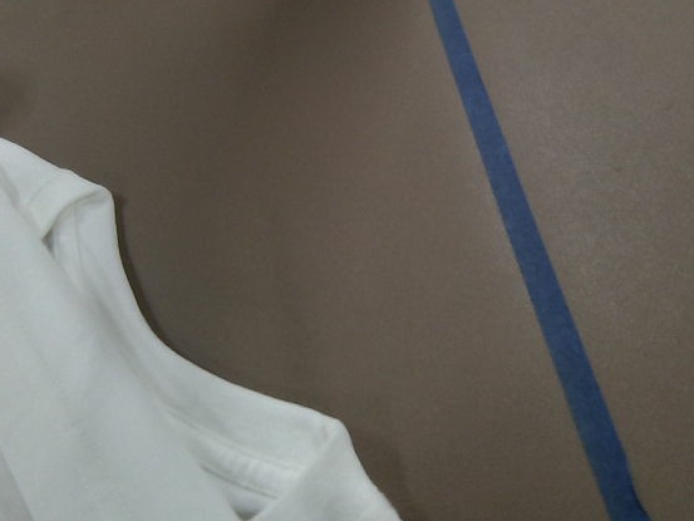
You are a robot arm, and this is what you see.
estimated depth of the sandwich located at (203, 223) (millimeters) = no sandwich visible
ribbed collar (x, y) = (294, 470)
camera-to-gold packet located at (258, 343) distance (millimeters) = not in view
